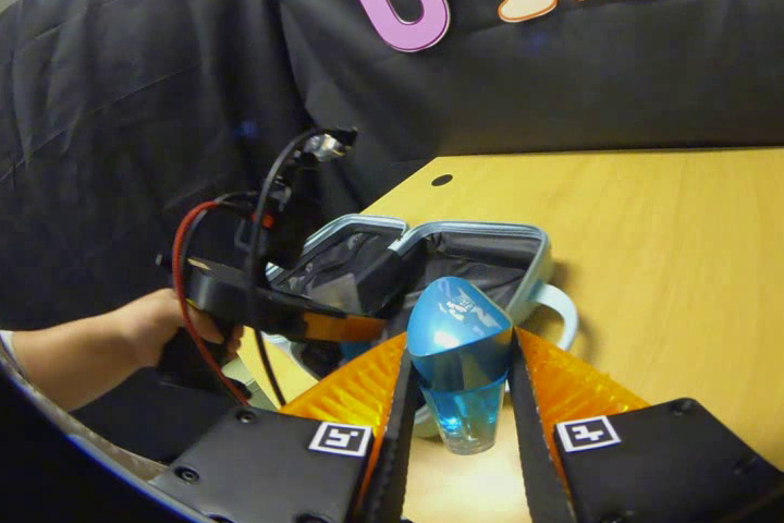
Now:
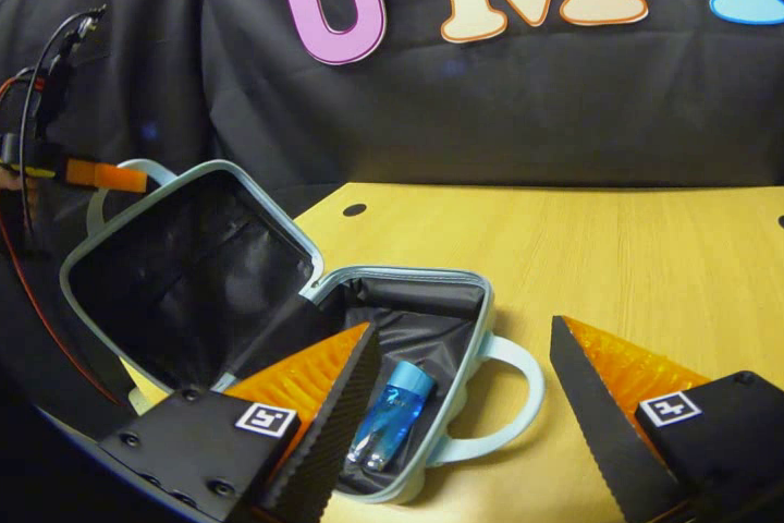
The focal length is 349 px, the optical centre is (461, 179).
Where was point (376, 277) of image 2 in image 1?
[454, 231]
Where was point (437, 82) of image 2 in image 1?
[504, 59]
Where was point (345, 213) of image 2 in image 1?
[434, 183]
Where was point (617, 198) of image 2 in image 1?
[683, 159]
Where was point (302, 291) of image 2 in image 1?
[390, 246]
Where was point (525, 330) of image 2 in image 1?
[580, 279]
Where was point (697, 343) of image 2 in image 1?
[742, 297]
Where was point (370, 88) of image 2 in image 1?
[446, 70]
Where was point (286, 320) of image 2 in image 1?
[375, 269]
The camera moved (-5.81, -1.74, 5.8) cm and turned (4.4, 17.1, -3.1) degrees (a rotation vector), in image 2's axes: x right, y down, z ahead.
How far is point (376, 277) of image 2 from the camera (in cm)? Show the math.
In image 1: (454, 231)
Lens distortion: too large to triangulate
Depth ≈ 42.2 cm
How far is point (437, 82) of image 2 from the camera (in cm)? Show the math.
In image 1: (504, 59)
Lens distortion: too large to triangulate
Depth ≈ 65.1 cm
